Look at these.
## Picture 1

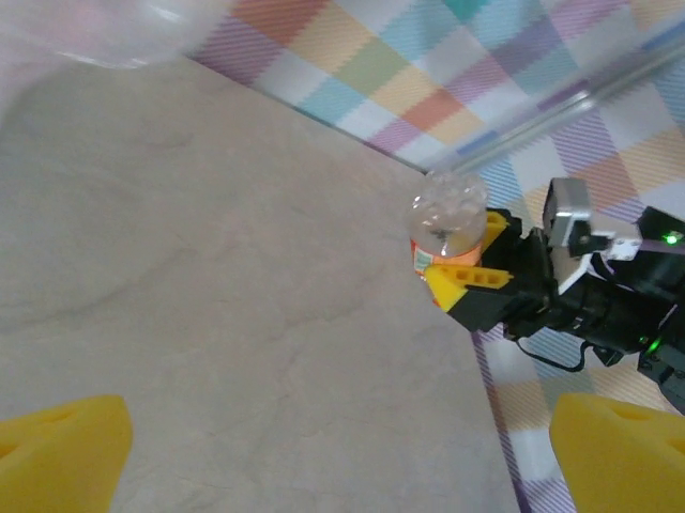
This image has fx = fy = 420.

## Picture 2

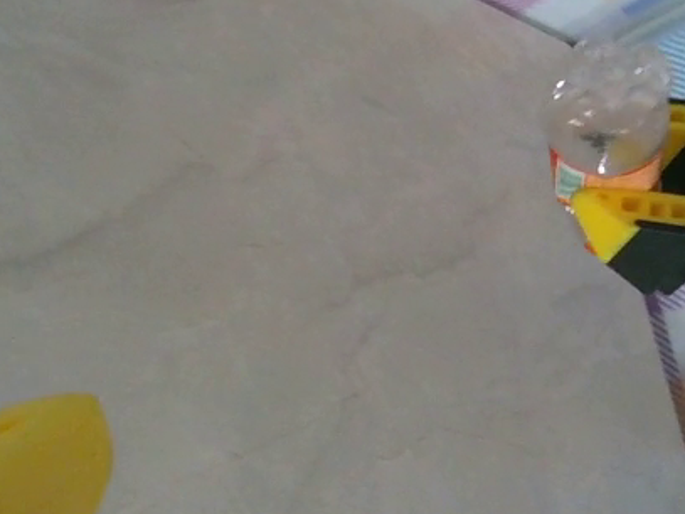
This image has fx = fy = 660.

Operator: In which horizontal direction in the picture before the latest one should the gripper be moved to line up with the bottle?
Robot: right
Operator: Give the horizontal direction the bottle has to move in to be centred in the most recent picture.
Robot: left
